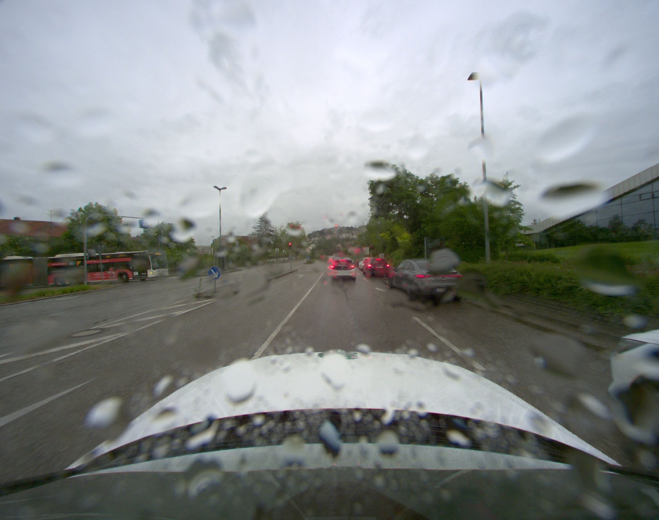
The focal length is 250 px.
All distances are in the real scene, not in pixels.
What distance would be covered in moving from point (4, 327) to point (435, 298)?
1199 centimetres

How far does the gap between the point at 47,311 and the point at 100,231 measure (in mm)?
38872

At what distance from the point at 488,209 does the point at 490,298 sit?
6727 mm

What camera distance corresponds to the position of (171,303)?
9192 mm

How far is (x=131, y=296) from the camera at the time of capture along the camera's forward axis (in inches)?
449

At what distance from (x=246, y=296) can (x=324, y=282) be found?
5.67 metres

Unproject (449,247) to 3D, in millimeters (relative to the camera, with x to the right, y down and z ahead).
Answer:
(9015, -881, 19318)

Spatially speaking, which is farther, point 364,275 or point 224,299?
point 364,275

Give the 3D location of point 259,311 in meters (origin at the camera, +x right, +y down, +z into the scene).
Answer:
(-2.21, 1.55, 7.30)

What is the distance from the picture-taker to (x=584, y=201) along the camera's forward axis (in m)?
49.1

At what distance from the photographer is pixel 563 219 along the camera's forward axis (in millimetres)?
52755

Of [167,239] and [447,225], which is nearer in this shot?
[447,225]

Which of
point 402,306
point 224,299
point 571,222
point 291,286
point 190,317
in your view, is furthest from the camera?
point 571,222

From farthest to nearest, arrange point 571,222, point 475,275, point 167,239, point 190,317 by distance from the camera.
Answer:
point 167,239 → point 571,222 → point 475,275 → point 190,317

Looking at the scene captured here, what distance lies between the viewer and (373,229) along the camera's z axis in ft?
220

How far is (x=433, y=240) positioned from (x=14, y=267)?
122 ft

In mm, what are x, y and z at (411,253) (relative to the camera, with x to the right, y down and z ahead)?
(7382, -518, 23530)

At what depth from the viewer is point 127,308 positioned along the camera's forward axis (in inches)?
322

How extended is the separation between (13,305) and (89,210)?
39784 millimetres

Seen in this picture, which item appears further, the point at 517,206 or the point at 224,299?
the point at 517,206

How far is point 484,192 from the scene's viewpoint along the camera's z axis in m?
11.5

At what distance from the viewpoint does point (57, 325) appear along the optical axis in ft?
20.2

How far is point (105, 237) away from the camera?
1460 inches
